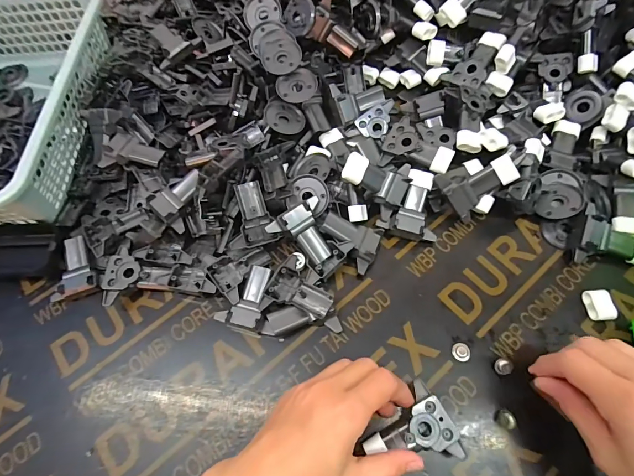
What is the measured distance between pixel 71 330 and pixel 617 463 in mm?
425

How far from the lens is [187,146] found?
1.209 feet

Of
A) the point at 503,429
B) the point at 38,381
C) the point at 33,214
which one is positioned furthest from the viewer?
the point at 33,214

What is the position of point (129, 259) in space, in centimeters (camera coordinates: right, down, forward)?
(-17.6, 2.1, 33.3)

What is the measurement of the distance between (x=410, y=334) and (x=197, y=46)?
0.390m

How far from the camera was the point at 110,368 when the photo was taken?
0.310 meters

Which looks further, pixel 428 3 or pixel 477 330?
pixel 428 3

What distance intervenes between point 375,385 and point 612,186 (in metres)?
0.311

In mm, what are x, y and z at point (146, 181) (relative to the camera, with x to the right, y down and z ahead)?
(-177, -59, 368)

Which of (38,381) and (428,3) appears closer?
(38,381)

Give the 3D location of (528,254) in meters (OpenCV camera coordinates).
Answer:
(0.202, 0.016, 0.338)

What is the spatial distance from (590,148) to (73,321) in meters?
0.537

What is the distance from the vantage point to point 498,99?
1.230 feet

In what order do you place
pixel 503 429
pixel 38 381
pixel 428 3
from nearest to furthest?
pixel 503 429
pixel 38 381
pixel 428 3

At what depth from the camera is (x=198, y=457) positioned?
27.9 centimetres

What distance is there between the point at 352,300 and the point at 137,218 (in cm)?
23.8

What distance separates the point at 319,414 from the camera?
227mm

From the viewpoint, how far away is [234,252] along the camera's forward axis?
345mm

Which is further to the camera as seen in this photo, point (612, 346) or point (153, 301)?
point (153, 301)

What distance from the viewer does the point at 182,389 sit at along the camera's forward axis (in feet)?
0.988

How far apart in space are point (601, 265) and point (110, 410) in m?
0.452

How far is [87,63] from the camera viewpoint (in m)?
0.418

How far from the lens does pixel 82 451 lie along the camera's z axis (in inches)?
11.08
